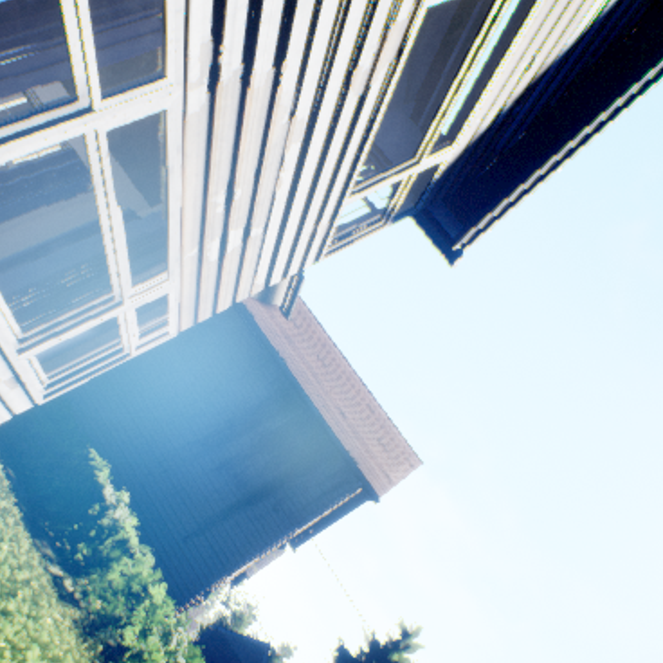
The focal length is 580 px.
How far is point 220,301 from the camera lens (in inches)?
244

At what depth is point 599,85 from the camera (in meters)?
7.57

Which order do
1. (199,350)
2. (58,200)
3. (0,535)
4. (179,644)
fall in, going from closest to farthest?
1. (0,535)
2. (58,200)
3. (179,644)
4. (199,350)

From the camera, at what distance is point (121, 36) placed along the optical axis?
3466 millimetres

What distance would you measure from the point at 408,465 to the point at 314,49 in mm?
16865

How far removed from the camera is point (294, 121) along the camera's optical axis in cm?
451

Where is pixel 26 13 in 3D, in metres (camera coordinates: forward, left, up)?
(2.98, 1.56, 1.59)

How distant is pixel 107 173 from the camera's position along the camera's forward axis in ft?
11.9

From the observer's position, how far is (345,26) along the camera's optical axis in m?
4.06

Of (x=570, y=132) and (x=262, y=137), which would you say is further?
(x=570, y=132)

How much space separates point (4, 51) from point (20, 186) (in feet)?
13.5

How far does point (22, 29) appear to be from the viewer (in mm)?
3019

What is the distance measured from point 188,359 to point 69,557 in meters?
7.25

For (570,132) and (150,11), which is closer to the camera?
(150,11)

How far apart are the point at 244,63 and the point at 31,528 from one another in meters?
7.97

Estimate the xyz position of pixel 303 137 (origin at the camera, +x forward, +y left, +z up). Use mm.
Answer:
(4756, 256, 1477)

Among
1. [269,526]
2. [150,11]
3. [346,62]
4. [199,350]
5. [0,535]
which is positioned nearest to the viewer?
[150,11]

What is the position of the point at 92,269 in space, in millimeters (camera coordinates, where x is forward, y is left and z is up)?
(4980, 2125, 533)

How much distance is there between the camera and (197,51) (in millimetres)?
3380

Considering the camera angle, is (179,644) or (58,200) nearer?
(58,200)

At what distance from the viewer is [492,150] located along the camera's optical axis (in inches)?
302

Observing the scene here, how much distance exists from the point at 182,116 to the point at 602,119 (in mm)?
5679

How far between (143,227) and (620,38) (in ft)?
18.9
